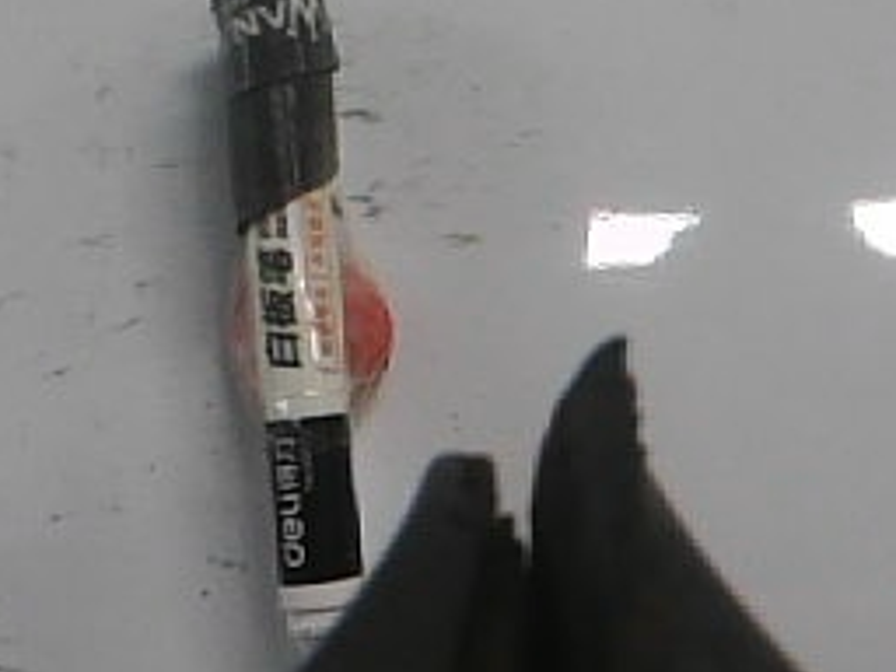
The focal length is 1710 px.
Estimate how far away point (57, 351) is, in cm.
32.2
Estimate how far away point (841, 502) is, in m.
0.324
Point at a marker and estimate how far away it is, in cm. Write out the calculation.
Position in the image: (281, 57)
Endpoints: (251, 308), (345, 299)
Size in pixels = √((345 - 251)² + (308 - 299)²) = 94 px
Real size ≈ 1.6 cm
Depth = focal length · real size / size in pixels = 1710 · 1.6 / 94 = 29.1 cm
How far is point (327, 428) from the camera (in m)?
0.296
